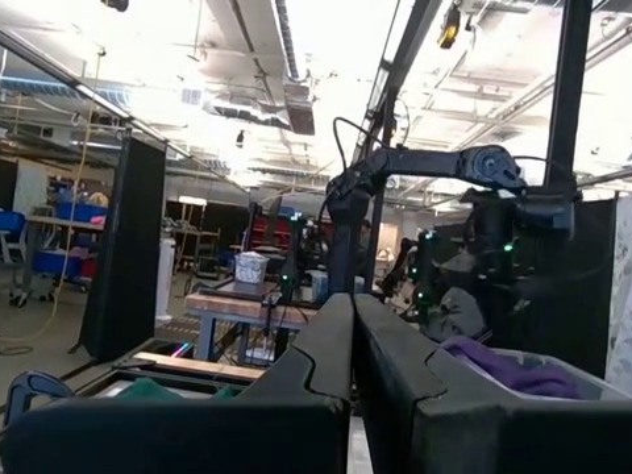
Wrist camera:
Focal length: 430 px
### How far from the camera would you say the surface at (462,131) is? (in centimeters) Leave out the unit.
494

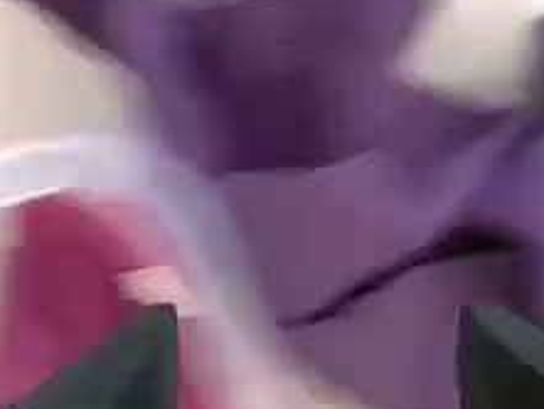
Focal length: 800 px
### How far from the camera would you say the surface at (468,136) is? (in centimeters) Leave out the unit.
29

